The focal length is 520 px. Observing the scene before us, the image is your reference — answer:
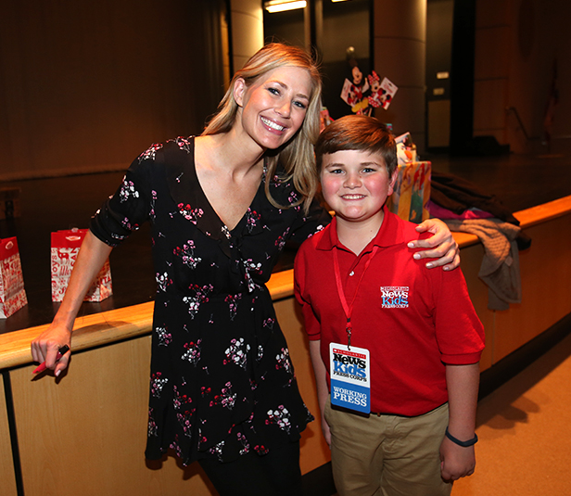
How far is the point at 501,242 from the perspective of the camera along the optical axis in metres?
2.54

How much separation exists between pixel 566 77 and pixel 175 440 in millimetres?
16858

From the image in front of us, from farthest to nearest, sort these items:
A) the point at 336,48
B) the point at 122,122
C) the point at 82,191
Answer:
the point at 122,122
the point at 336,48
the point at 82,191

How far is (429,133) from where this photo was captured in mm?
13255

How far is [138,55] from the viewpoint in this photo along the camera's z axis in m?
11.8

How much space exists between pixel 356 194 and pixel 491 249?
1.49 metres

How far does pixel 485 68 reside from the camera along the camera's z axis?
11.9m

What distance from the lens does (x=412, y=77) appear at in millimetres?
10156

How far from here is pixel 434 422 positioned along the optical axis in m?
1.34

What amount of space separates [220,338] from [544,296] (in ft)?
8.46

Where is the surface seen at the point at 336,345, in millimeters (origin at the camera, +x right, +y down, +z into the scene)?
(129, 244, 1318)

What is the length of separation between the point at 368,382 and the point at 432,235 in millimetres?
390

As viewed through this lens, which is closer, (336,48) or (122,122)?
(336,48)

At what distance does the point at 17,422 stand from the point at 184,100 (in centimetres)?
1261

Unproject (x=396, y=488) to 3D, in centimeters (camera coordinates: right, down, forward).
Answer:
(30, 64, 140)

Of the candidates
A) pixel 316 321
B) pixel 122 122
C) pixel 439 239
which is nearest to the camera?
pixel 439 239

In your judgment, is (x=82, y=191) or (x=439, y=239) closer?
(x=439, y=239)

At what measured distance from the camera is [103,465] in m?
1.48

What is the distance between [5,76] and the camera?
9886 mm

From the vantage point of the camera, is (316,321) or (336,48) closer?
(316,321)

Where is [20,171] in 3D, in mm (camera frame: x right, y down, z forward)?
(-5240, -1524, 10407)

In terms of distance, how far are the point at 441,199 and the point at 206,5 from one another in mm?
11689

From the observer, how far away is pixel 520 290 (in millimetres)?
2636
